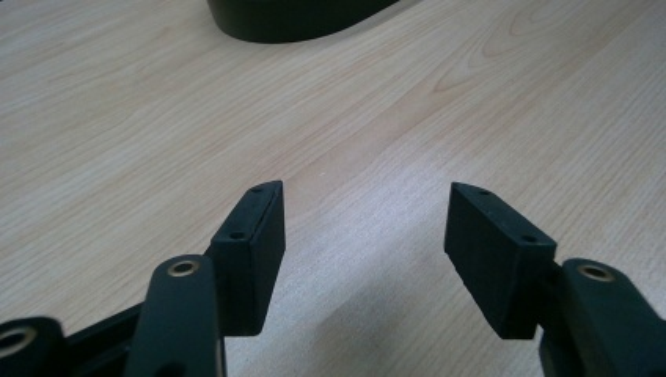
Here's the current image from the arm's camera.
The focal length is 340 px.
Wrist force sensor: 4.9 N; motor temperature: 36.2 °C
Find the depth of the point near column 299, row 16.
From where the picture was taken, the point near column 299, row 16 is about 231 millimeters away.
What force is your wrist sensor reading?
4.9 N
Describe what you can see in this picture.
My two black gripper fingers are held open over a light wood-grain surface, with part of a dark, rounded object at the top edge.
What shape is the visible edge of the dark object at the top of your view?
Curved and rounded
